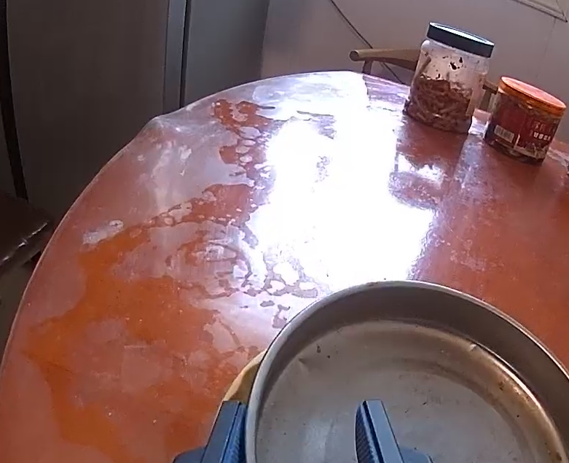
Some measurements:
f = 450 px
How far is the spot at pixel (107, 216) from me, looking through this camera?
31.3 centimeters.
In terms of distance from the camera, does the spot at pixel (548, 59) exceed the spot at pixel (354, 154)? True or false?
true
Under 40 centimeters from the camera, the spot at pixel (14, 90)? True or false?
false
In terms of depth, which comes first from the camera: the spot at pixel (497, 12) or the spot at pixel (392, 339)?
The spot at pixel (392, 339) is closer.
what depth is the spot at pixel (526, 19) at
Close to 116.1 centimeters.
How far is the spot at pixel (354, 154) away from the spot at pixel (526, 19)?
That's roughly 115.5 centimeters.
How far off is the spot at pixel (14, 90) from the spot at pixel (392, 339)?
They're about 114.5 centimeters apart.
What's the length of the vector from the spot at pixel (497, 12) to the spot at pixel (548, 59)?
Just about 22.3 centimeters.
